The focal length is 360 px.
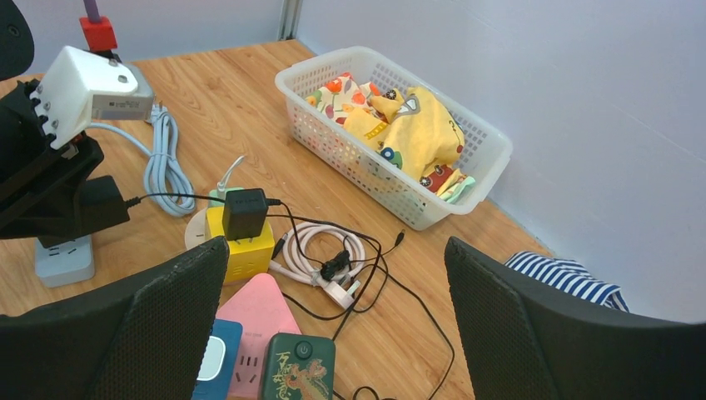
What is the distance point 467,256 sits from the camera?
11.9 centimetres

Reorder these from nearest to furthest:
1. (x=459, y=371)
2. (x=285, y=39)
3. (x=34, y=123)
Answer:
1. (x=34, y=123)
2. (x=459, y=371)
3. (x=285, y=39)

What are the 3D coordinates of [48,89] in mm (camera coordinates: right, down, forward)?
(-215, -77, 253)

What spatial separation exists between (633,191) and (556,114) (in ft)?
0.517

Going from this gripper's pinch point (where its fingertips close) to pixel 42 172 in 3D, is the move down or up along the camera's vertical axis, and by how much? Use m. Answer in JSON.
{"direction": "up", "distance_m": 0.038}

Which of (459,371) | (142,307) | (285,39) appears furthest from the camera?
(285,39)

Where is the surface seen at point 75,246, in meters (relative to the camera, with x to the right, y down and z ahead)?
(-0.279, 0.049, 0.361)

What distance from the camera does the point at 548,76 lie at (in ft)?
1.791

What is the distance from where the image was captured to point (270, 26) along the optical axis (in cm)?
85.0

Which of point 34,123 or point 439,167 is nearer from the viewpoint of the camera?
point 34,123

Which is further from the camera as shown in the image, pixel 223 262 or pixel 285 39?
pixel 285 39

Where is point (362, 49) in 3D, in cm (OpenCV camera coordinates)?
(2.5, -28.2, 68.0)

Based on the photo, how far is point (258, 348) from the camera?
13.40 inches

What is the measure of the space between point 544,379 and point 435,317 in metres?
0.417

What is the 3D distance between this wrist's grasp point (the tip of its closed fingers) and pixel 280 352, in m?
0.185

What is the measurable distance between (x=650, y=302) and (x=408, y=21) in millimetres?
629

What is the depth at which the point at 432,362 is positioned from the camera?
1.392ft

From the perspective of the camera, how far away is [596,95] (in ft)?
1.683

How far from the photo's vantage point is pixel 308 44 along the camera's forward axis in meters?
0.878

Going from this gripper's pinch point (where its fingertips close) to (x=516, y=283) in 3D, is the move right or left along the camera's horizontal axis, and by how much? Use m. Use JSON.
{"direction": "right", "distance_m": 0.049}

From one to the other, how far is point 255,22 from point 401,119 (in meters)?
0.503

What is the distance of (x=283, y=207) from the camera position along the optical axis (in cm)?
51.1

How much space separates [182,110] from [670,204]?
746 mm

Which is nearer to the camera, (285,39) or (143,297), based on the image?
(143,297)

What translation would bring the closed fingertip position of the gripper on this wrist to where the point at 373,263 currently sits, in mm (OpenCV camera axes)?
(38, 70, 339)

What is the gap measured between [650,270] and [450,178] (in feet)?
1.119

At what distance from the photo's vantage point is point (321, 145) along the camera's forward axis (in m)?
0.562
